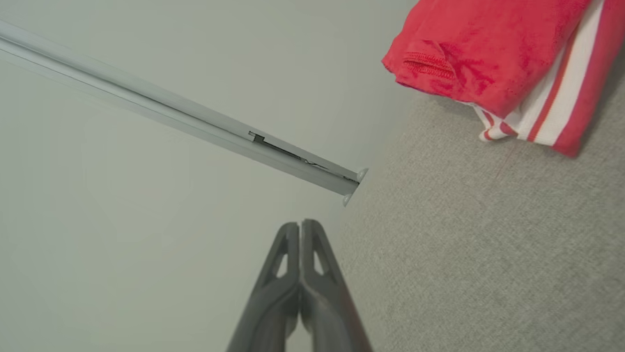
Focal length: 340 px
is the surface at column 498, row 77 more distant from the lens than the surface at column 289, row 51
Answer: No
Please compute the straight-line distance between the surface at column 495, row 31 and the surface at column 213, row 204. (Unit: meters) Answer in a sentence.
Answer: It comes to 0.685 metres.
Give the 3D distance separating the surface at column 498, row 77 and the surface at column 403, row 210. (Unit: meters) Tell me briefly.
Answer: approx 0.133 metres
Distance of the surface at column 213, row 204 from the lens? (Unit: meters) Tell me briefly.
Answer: 0.788 metres from the camera.
